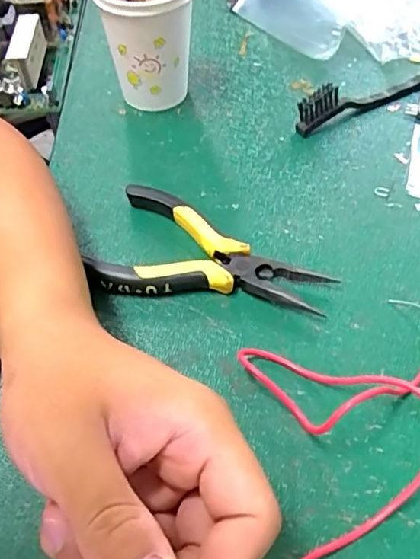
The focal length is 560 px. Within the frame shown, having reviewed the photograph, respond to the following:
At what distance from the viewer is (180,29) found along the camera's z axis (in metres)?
0.409

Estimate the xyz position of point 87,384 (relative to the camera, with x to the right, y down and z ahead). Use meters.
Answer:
(-0.042, 0.037, 0.193)

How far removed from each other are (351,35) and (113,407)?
443mm

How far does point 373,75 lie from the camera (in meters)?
0.485

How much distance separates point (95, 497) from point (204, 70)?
16.14 inches

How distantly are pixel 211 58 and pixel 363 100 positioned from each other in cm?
14.6

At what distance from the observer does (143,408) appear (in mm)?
189

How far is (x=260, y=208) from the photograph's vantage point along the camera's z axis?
0.388 metres

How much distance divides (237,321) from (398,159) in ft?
0.618

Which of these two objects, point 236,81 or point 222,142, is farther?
point 236,81

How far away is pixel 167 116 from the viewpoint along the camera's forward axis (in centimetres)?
45.4

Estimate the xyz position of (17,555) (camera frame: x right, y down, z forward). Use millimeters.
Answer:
(-87, 126, 250)

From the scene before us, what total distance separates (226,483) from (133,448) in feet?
0.113

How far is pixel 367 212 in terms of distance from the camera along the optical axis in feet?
1.255

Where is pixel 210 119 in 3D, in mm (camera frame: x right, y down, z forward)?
(1, -127, 454)

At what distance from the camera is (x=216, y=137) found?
0.440m

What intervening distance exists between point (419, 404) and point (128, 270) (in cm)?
17.9

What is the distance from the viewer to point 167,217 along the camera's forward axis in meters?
0.381

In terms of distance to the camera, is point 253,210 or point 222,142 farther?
point 222,142

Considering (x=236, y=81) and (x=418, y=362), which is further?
(x=236, y=81)

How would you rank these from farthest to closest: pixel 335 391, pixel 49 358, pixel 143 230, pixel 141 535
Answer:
pixel 143 230 > pixel 335 391 > pixel 49 358 > pixel 141 535

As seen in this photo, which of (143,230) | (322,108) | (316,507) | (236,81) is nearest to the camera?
(316,507)

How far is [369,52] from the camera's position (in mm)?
507
